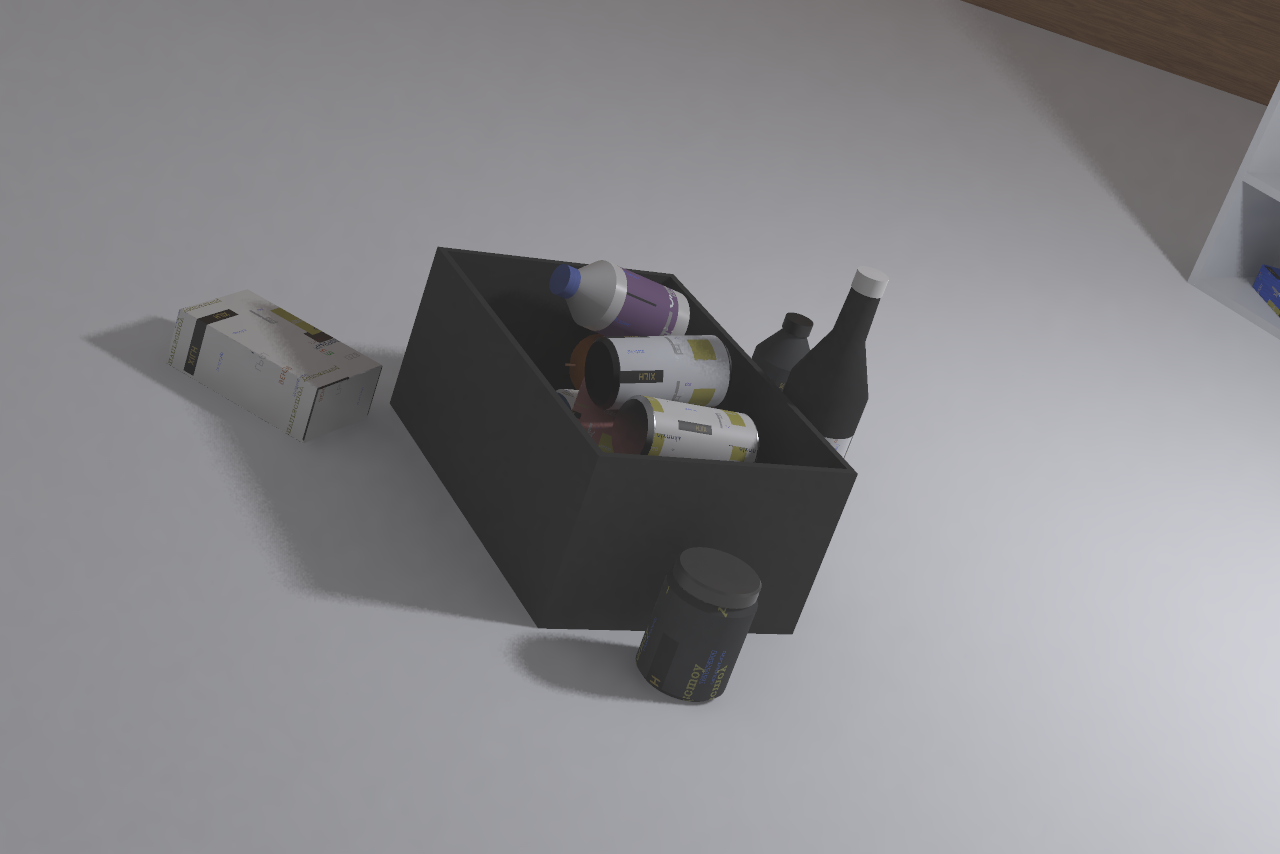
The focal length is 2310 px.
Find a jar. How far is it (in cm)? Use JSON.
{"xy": [699, 624], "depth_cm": 187.9}
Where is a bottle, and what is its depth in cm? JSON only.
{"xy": [620, 301], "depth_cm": 216.2}
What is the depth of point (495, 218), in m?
2.762
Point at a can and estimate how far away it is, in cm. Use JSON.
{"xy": [658, 369], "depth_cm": 207.0}
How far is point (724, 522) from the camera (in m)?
1.972
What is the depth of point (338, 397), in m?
2.119
